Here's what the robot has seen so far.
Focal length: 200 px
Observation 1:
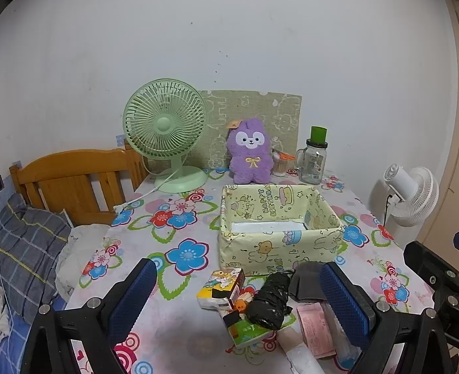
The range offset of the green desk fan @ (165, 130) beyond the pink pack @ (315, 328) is 246 mm.
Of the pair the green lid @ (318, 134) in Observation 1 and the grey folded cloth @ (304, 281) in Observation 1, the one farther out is the green lid.
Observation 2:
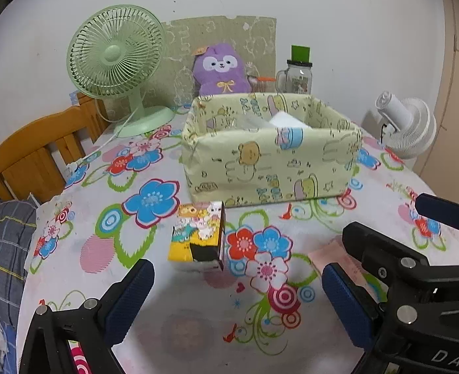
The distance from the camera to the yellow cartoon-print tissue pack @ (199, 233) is 188 mm.
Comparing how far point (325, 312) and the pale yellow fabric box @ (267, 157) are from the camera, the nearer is point (325, 312).
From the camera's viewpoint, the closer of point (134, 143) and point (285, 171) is point (285, 171).
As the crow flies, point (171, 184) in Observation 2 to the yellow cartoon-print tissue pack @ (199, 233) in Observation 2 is 124 mm.
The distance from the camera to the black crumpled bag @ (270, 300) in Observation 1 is 227 mm.
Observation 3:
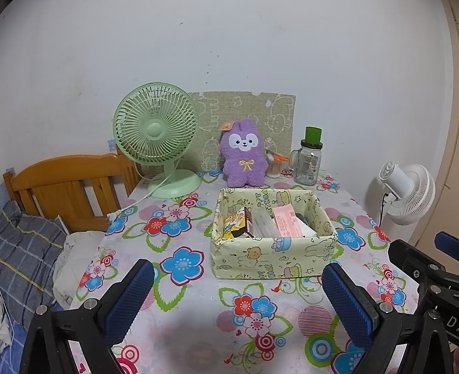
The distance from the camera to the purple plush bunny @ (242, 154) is 600 mm.
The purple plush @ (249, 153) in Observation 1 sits 608 mm from the camera.
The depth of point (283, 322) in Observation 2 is 137 mm.
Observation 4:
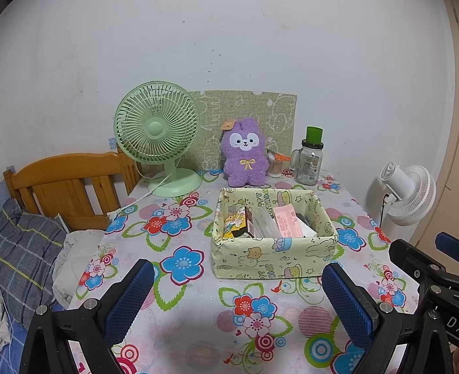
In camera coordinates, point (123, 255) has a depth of 364 mm.
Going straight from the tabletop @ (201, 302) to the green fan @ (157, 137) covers 365 mm.
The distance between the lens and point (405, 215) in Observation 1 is 589 mm.
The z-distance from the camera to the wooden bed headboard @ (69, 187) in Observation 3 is 684 mm.
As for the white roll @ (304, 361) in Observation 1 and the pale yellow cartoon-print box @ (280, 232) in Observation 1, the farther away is the pale yellow cartoon-print box.
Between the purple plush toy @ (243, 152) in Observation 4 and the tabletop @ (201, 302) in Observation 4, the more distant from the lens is the purple plush toy.
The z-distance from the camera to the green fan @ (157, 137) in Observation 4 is 449 mm.
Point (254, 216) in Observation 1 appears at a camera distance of 433 mm.
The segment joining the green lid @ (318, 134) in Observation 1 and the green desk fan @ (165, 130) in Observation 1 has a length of 445 mm.
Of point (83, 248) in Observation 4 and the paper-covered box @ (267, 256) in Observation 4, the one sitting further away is point (83, 248) in Observation 4.
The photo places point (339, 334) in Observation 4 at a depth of 210 mm.
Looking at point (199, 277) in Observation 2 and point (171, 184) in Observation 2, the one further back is point (171, 184) in Observation 2.
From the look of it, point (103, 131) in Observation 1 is 663 mm from the camera.
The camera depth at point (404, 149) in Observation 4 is 718 mm.
